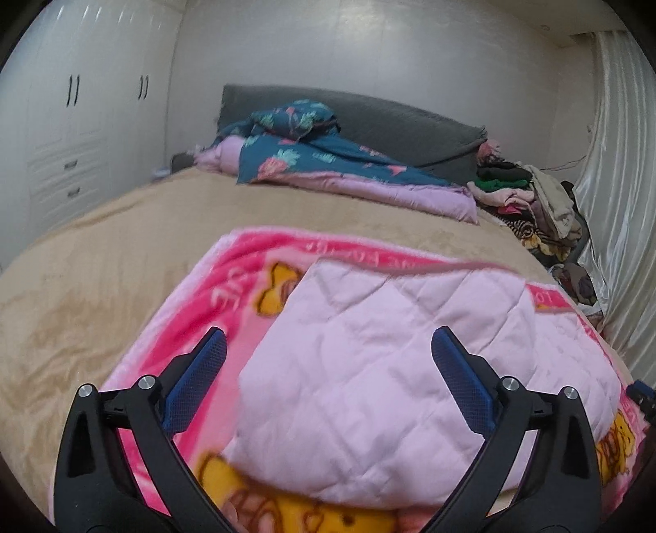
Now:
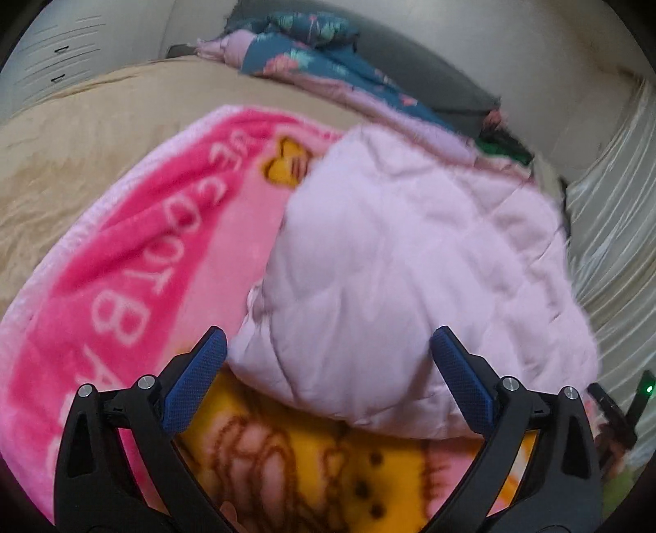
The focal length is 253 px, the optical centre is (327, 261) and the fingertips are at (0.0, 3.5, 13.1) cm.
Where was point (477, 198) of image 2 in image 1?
[421, 305]
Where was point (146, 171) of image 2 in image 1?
[165, 319]
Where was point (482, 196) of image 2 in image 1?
[427, 301]
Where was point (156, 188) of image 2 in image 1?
[175, 335]
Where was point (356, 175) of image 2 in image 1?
[304, 320]
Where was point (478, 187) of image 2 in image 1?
[422, 293]
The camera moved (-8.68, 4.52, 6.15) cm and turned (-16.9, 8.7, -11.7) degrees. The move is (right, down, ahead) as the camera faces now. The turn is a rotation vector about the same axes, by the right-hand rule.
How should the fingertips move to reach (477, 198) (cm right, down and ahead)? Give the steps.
Match in image 1: (421, 305)
Lens distortion: too large to triangulate
Estimated depth ≈ 19.2 cm
Right of the camera ≈ 13.3 cm
Down from the camera ≈ -5.6 cm
Offset = (right, down, depth) - fingertips = (13.3, -5.6, 19.2) - (0.0, 3.5, 13.1) = (13.3, -9.1, 6.1) cm
Would closing now pinch that exact spot? no
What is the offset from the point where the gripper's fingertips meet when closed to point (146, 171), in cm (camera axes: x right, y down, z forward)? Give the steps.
Match in image 1: (165, 319)
Lens distortion: too large to triangulate
Estimated depth ≈ 22.1 cm
Right of the camera ≈ -20.8 cm
Down from the camera ≈ -10.4 cm
Offset = (right, down, depth) - fingertips = (-20.8, -10.4, 22.1) - (0.0, 3.5, 13.1) = (-20.8, -13.9, 9.0) cm
Would closing now pinch that exact spot? no
